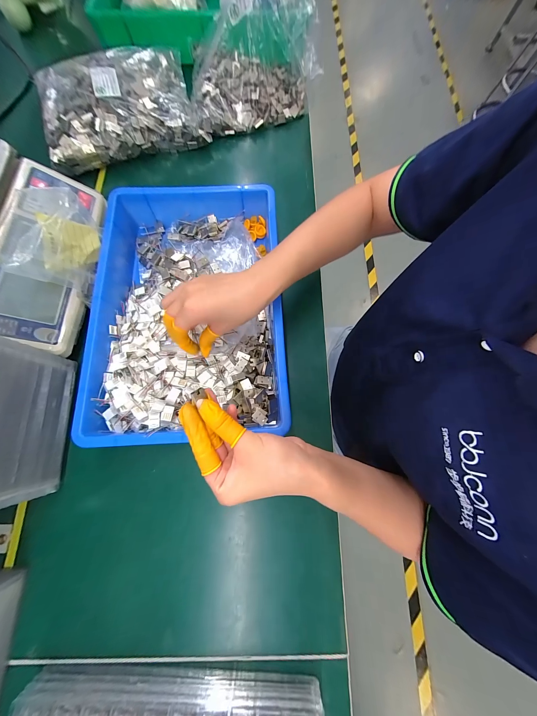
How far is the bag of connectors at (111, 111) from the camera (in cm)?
44.2
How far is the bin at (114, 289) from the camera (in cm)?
33.7
